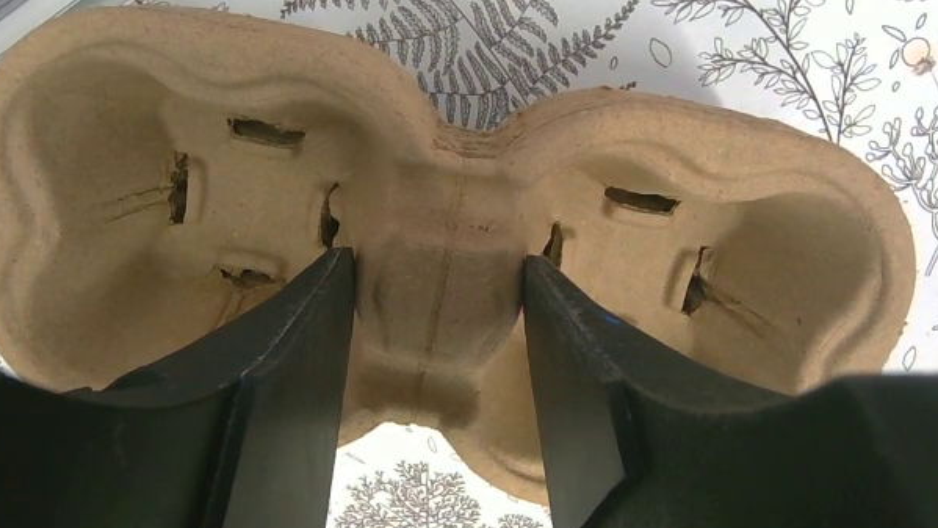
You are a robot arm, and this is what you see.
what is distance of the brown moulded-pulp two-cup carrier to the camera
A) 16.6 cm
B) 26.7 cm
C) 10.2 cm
A) 16.6 cm
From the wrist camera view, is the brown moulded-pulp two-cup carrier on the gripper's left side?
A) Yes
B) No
A) Yes
